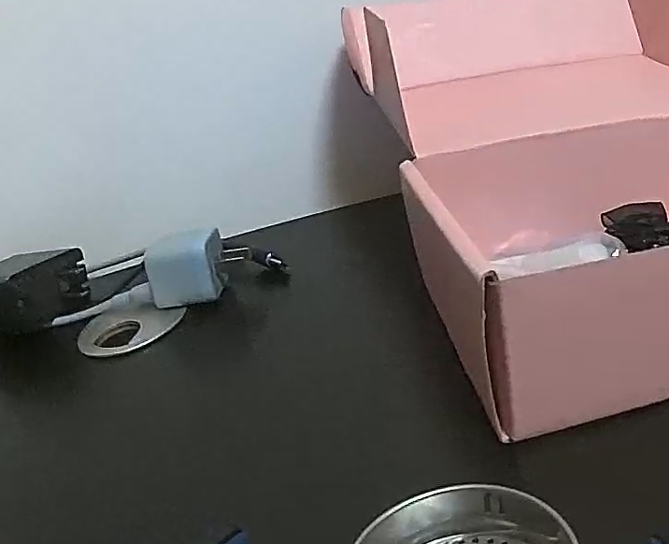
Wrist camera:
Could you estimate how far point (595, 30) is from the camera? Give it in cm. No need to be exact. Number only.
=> 39
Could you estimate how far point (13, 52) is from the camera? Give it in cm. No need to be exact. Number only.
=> 39
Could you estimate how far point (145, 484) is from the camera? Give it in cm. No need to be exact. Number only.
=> 23
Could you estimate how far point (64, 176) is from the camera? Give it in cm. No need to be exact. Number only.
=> 42
